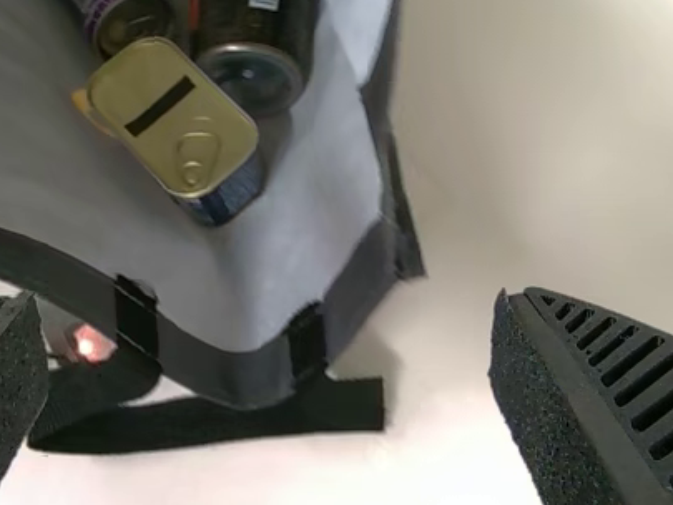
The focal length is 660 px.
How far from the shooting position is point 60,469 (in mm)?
320

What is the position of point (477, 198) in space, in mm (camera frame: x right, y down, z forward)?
(75, -29, 353)

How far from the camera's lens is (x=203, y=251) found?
34.9cm

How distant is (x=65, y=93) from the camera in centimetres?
34.2

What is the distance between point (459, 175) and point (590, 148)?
72 millimetres

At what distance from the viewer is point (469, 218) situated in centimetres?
34.9

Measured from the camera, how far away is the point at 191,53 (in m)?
0.354

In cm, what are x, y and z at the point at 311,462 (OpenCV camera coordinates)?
(-1.2, 10.0, 30.9)

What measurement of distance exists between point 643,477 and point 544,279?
10.68 inches

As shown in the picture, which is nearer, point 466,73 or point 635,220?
point 635,220

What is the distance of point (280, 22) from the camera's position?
0.349 metres

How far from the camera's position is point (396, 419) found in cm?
31.3

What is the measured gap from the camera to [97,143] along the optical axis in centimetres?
32.9

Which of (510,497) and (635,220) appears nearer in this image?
(510,497)

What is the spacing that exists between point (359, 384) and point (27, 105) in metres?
0.211

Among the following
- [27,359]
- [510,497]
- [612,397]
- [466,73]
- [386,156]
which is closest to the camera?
[612,397]

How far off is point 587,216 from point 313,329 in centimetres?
15.7

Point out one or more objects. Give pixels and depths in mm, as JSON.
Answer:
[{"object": "tin", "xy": [176, 120], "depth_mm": 337}]
